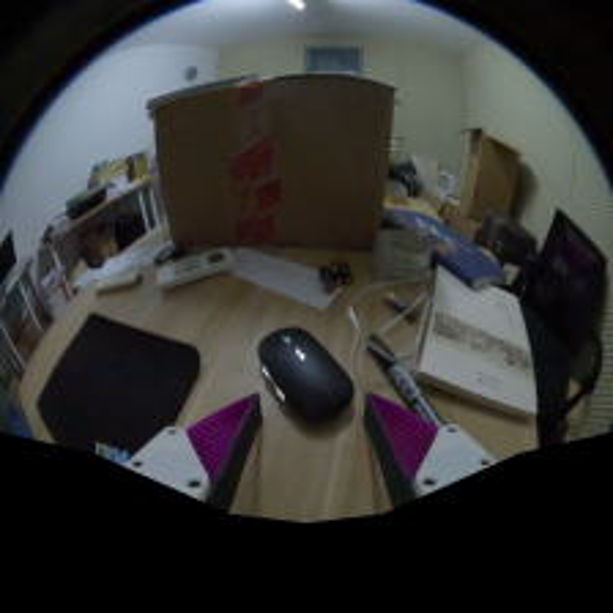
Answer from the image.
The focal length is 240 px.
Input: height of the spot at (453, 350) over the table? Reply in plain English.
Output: Its height is 0.8 inches.
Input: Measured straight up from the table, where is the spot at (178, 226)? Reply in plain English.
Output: Its height is 1.9 inches.
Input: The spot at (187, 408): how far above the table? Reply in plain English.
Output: It's 0.0 inches up.
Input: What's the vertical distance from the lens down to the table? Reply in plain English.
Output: It's 7.6 inches up.
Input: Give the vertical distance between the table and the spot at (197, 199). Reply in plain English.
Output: Its height is 3.9 inches.
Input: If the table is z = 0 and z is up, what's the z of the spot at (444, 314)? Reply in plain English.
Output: Its height is 0.8 inches.
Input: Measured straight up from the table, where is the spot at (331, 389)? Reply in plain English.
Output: Its height is 1.1 inches.
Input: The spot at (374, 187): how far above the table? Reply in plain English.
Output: Its height is 4.7 inches.
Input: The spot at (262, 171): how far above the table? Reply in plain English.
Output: It's 5.5 inches up.
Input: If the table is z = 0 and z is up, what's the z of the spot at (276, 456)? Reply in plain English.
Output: It's 0.0 inches up.
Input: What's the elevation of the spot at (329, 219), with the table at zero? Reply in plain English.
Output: Its height is 2.3 inches.
